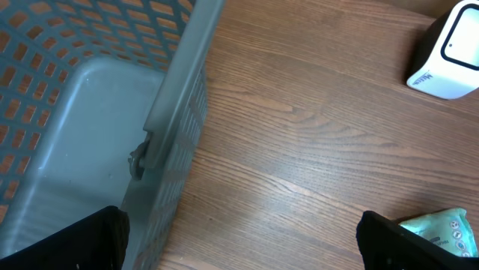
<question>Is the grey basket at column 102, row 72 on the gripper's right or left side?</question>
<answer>The answer is left.</answer>
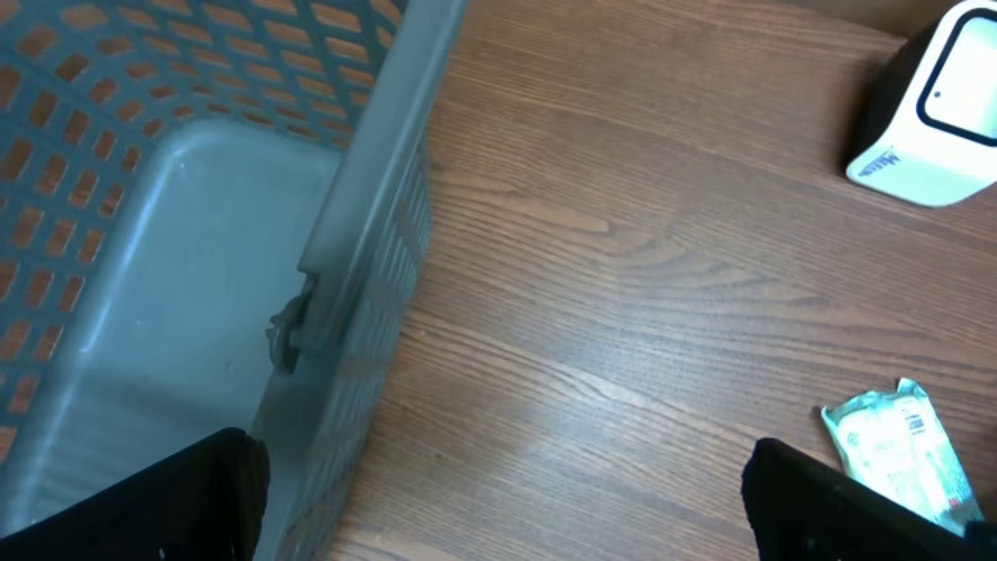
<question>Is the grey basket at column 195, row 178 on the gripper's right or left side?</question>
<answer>The answer is left.</answer>
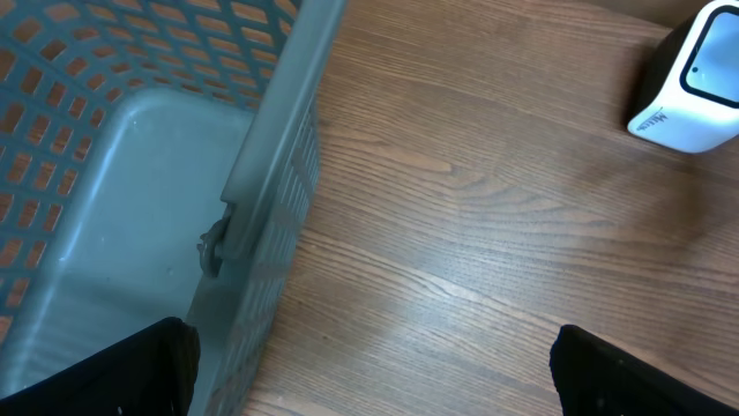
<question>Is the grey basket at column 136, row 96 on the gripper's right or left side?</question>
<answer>The answer is left.</answer>
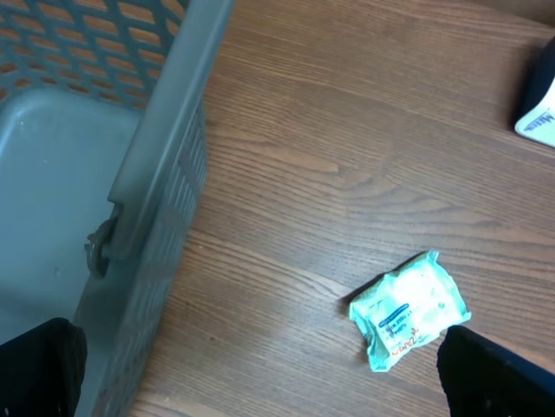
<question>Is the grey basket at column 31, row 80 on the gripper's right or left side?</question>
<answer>The answer is left.</answer>
